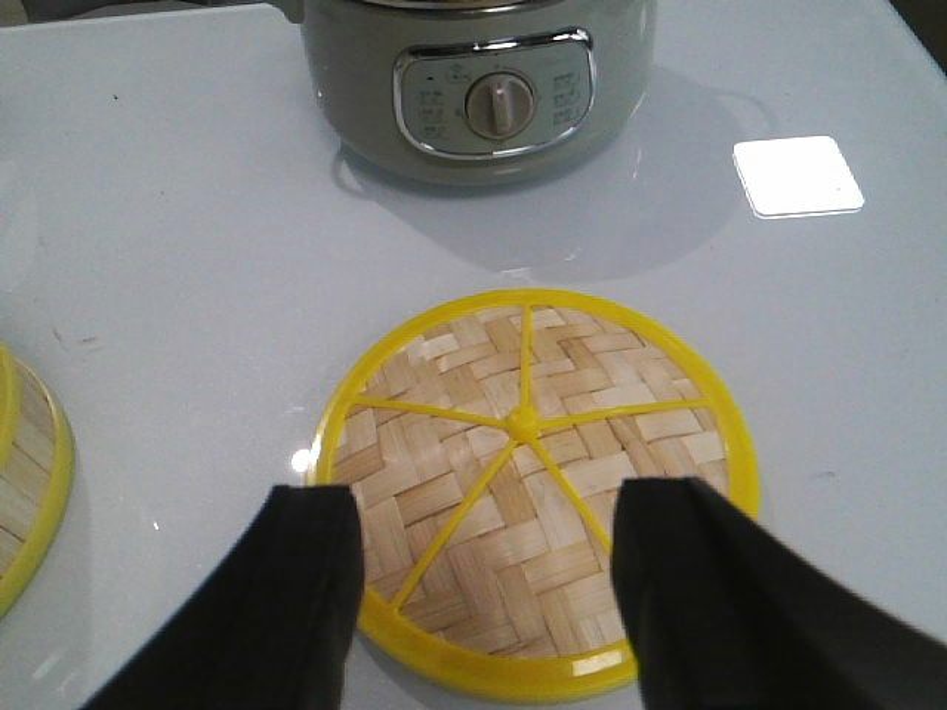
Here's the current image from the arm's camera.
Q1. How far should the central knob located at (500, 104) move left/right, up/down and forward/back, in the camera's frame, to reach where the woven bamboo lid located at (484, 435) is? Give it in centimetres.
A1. 1.1 centimeters left, 18.5 centimeters down and 7.1 centimeters back

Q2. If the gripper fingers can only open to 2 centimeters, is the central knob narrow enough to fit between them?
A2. no

